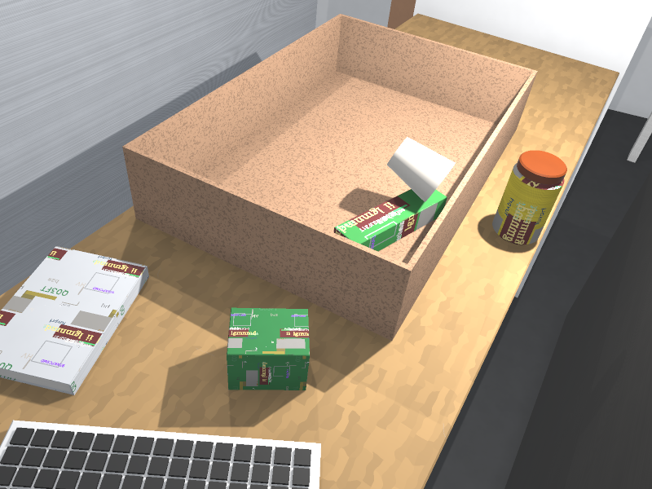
Along the camera's viewing axis, the cup near (x=420, y=167) is 76.6 cm out.
The z-distance from the camera to the box near (x=268, y=349) is 56.6 cm.
A string stretched from pixel (x=553, y=245) to pixel (x=542, y=151) would measure 140.1 cm.
The estimated distance from the box near (x=268, y=349) to the cup near (x=420, y=167) is 34.7 cm.
